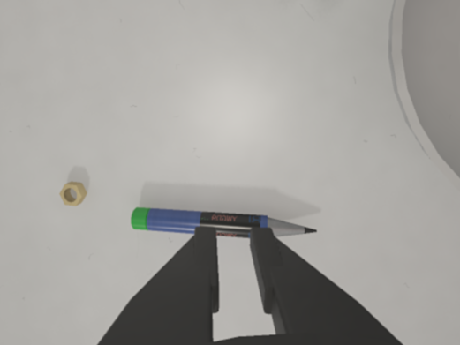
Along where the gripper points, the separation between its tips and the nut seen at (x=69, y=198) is 3.2 in.
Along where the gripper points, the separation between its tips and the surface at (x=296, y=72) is 2.7 in.
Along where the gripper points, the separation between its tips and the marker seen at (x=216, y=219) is 2.2 in.
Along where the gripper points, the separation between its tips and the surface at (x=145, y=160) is 3.1 in.
